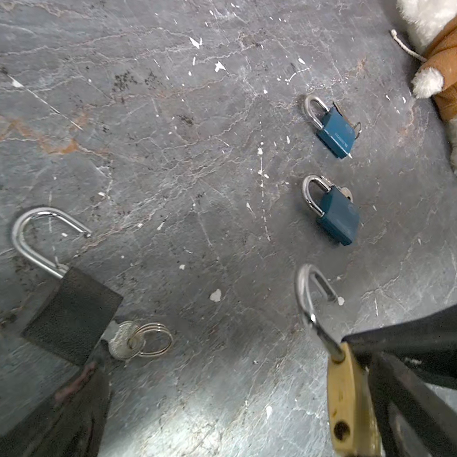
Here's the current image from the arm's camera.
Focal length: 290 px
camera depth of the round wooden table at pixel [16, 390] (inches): Not found
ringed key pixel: [122, 344]
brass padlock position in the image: [352, 407]
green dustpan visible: No
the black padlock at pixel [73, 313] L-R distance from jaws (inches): 2.9 to the left
